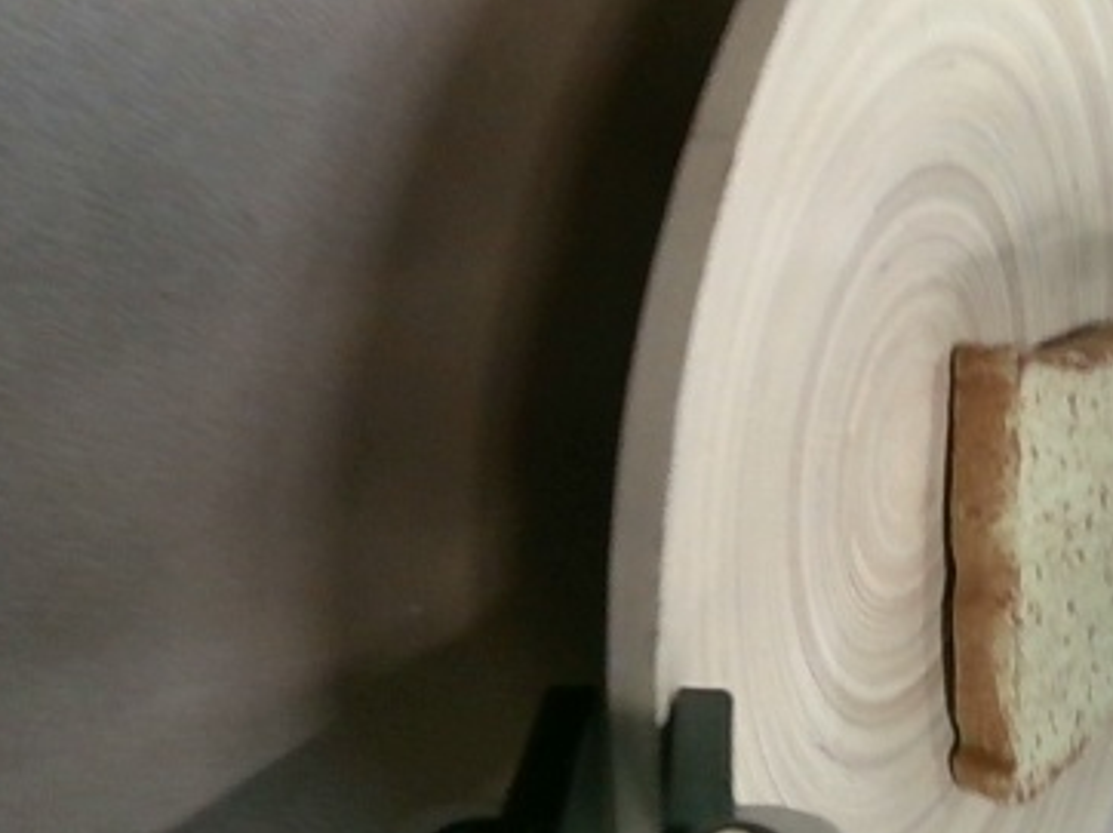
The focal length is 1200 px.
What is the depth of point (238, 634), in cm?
13.6
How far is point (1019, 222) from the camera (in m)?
0.30
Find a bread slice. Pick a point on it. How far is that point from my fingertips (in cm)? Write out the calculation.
Where the fingertips would meet: at (633, 804), depth ≈ 16.4 cm
Bread slice: at (1105, 447), depth ≈ 31.1 cm
Ahead = object depth - fingertip depth = 31.1 - 16.4 = 14.7 cm
Right of the fingertips ≈ 11.4 cm
Down from the fingertips ≈ -3.8 cm
Distance = √(ahead² + right² + down²) = √(14.7² + 11.4² + (-3.8)²) = 19.0 cm
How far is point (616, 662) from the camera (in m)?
0.15
